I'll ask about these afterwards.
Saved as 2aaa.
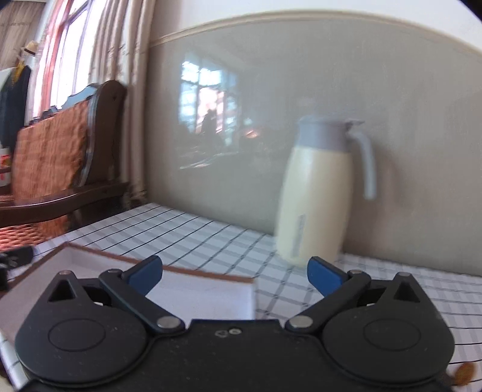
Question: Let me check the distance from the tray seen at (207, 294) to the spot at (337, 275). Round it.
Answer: Around 24 cm.

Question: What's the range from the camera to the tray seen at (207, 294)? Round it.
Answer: 30 cm from the camera.

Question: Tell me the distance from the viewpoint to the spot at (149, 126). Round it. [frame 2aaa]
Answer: Looks like 67 cm.

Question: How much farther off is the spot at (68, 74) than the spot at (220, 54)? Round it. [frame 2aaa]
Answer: The spot at (68, 74) is farther by 74 cm.

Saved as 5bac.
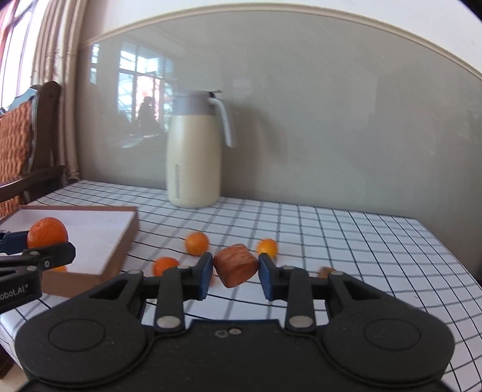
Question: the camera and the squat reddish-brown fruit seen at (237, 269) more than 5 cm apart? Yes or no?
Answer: yes

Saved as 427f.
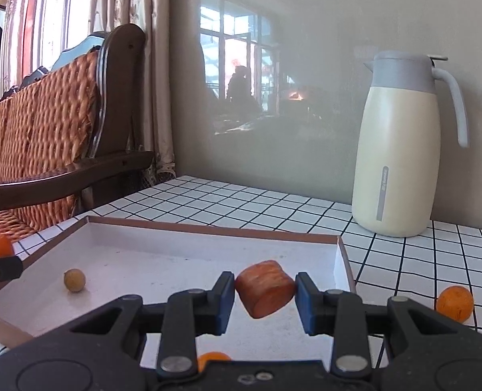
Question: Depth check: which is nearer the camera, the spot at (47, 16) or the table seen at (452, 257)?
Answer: The table seen at (452, 257), it seems.

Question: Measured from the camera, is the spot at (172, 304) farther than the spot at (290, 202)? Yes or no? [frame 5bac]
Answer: no

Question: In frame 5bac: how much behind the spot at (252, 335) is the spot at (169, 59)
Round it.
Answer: 49 cm farther.

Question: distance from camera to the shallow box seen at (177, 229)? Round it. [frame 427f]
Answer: About 35 cm from the camera.

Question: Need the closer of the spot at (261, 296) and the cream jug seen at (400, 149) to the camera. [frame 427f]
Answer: The nearer one is the spot at (261, 296).

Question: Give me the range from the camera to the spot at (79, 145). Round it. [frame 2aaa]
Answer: That's 56 cm.

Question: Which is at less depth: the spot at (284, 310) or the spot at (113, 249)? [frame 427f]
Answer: The spot at (284, 310) is closer.

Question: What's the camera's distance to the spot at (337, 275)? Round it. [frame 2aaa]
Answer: Its depth is about 10 cm.

